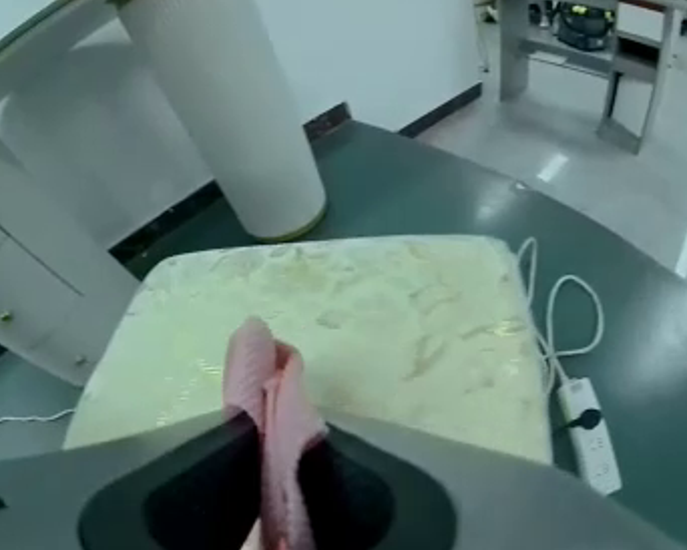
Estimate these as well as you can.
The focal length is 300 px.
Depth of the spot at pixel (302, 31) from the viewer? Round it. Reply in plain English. That's 37 inches.
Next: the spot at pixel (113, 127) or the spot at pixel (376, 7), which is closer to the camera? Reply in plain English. The spot at pixel (113, 127) is in front.
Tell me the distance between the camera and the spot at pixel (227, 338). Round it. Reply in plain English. 8 inches.
